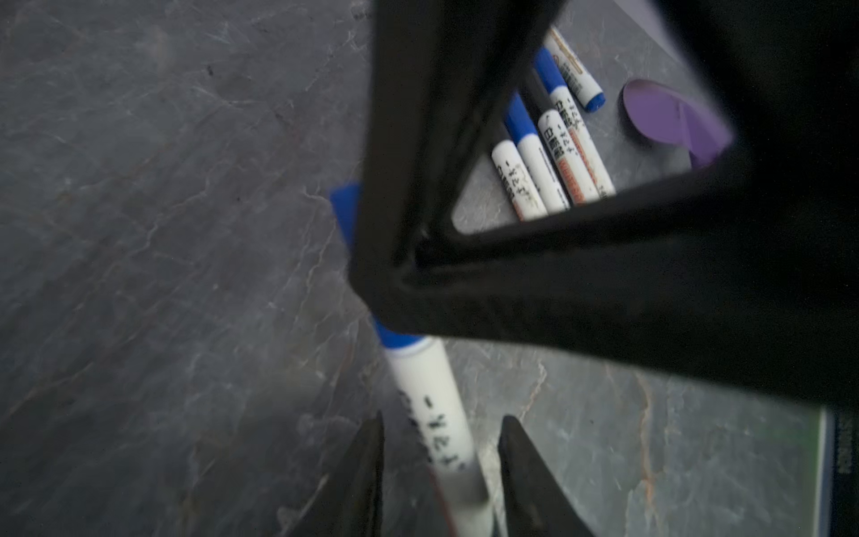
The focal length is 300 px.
Query: Gripper needs to go left or right to reach the purple trowel located at (669, 118)?
Result: right
Query: Does the blue pen cap located at (517, 120) sit on the left-hand side of the gripper in this picture?
Result: nope
Query: What up/down adjustment of the end effector, in its own frame, centers it on the purple trowel located at (669, 118)?
Result: up by 3.1 inches
Query: how far is the blue pen cap located at (517, 120) off the gripper line vertically in the hand cam
Result: up by 3.1 inches
Query: What depth does the camera see the blue pen cap located at (517, 120) at?
Result: 7.0 inches
